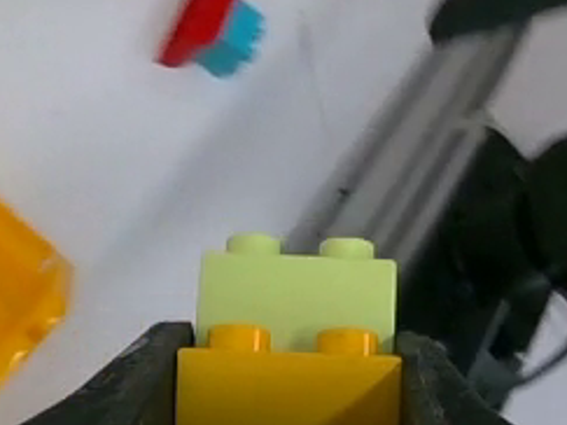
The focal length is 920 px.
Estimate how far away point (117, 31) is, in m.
0.493
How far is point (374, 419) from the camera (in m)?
0.129
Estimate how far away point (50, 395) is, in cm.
41.9
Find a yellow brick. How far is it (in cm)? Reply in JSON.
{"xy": [292, 412], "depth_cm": 12.9}
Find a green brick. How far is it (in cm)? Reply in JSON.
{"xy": [295, 295], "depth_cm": 14.5}
